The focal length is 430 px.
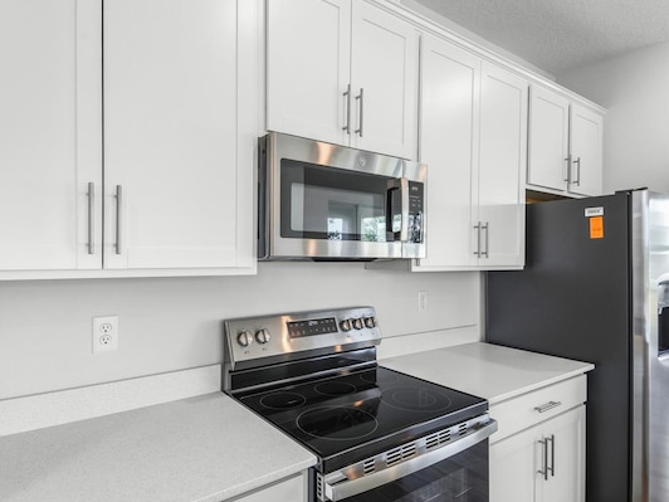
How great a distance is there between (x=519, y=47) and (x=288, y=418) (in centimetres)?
273

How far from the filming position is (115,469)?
1.00 m

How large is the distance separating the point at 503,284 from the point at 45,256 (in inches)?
87.3

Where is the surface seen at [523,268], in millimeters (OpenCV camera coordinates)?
(1000, 92, 2357)

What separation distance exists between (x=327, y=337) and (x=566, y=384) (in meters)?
1.08

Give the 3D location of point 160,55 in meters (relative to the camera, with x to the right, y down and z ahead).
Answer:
(-0.47, -0.53, 1.15)

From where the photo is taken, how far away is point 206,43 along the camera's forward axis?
1232mm

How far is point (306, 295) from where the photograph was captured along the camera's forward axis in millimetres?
1822

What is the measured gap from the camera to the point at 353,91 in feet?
5.17

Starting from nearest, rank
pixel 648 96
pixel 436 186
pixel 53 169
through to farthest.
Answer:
1. pixel 53 169
2. pixel 436 186
3. pixel 648 96

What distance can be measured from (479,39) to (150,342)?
8.44 feet

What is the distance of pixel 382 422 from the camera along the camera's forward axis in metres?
1.32

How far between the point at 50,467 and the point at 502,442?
146 centimetres

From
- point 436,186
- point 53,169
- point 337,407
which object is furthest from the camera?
point 436,186

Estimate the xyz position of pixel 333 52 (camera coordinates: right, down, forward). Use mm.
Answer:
(-4, -700, 1517)

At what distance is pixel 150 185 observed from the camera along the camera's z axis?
1.14m

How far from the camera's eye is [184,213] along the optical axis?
120 centimetres

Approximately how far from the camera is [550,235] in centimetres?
227

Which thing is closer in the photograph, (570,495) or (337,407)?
(337,407)

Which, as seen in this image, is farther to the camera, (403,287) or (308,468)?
(403,287)

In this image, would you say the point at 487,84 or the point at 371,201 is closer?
the point at 371,201

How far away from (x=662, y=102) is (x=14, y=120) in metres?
3.40

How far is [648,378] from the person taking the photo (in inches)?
77.5
